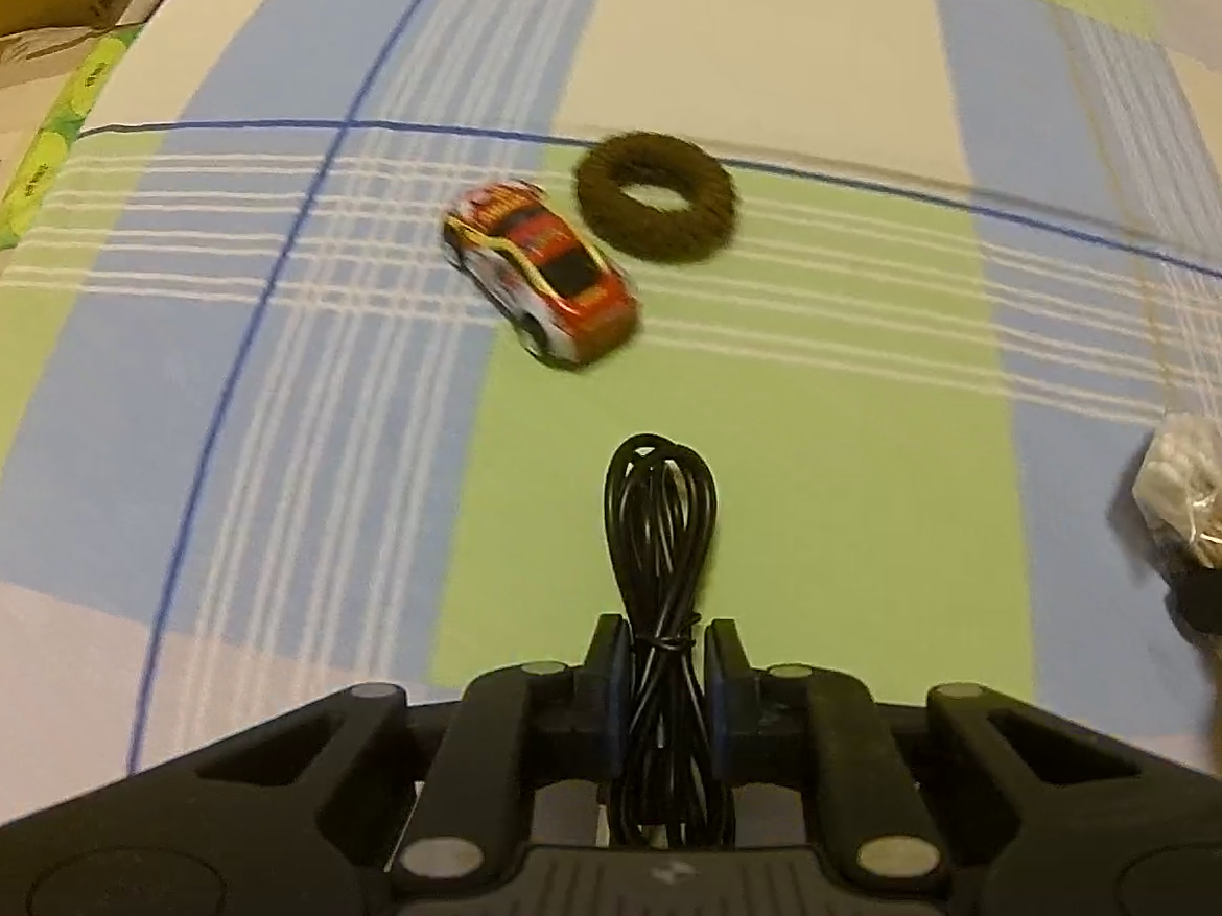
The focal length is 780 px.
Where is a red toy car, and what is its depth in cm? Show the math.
Position in the image: (569, 307)
Endpoints: (497, 307), (579, 236)
Size in pixels = sqrt((579 - 497)**2 + (307 - 236)**2) = 108 px
Real size ~ 2.9 cm
Depth = focal length * real size / size in pixels = 780 * 2.9 / 108 = 20.9 cm
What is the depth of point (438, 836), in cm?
6.2
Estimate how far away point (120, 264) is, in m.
0.20
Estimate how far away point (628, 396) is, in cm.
20.1
